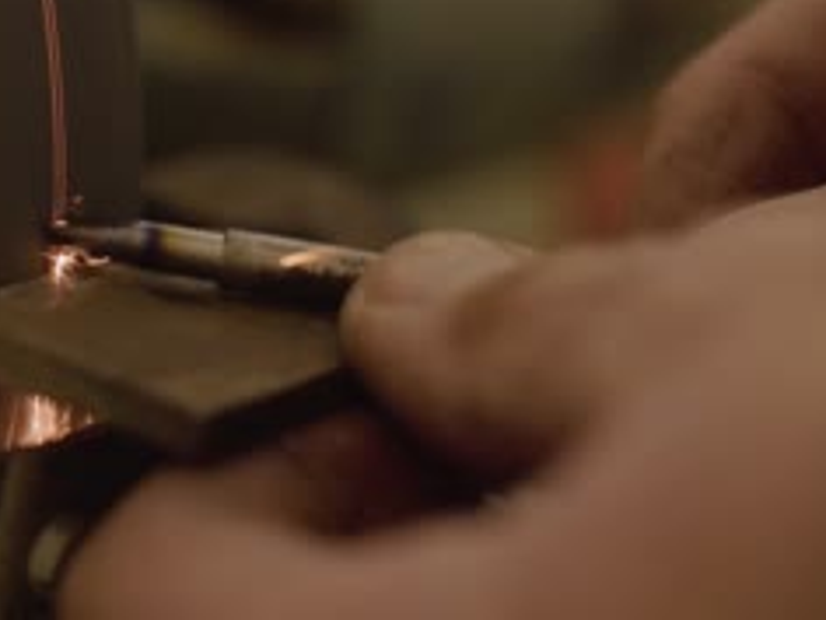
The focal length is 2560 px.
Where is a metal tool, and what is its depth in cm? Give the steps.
Pixel: (229, 257)
Edges: (54, 232), (358, 278)
Size in pixels = √((358 - 54)² + (278 - 232)²) = 307 px
True size ≈ 3.4 cm
Distance from the camera = focal length · true size / size in pixels = 2560 · 3.4 / 307 = 28.4 cm
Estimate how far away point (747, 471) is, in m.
0.206
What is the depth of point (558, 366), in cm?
22.8
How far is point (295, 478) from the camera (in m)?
0.253
